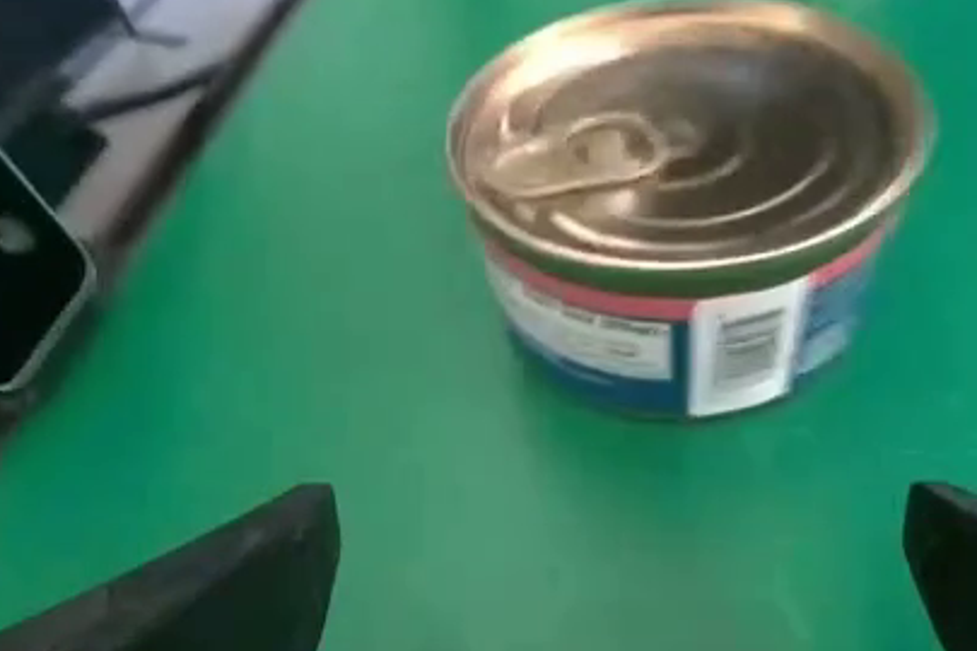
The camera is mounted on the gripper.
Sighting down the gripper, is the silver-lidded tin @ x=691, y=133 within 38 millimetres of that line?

no

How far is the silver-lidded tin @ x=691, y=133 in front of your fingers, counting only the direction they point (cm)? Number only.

5.5

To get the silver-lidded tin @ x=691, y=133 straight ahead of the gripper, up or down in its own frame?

up

